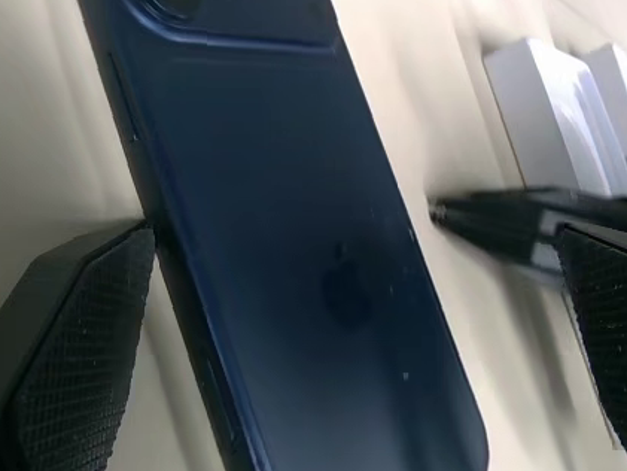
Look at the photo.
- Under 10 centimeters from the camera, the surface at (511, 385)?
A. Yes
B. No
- B
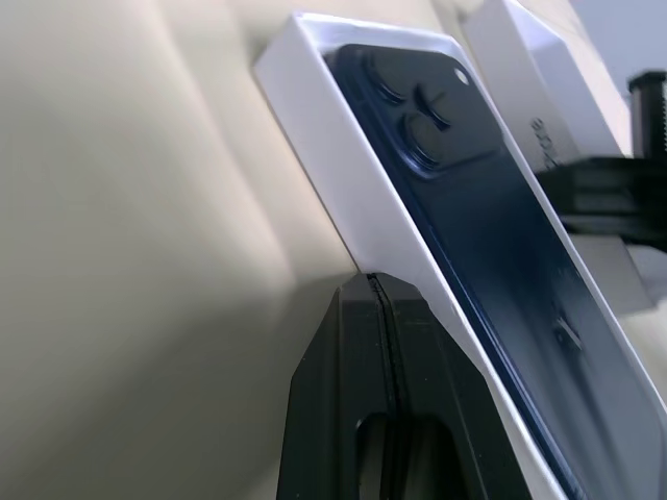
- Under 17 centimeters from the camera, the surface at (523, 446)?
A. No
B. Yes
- B
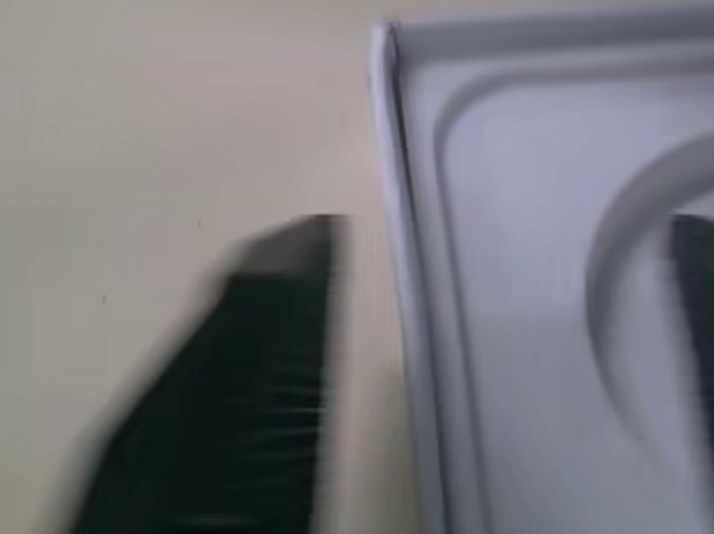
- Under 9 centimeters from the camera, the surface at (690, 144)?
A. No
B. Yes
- A
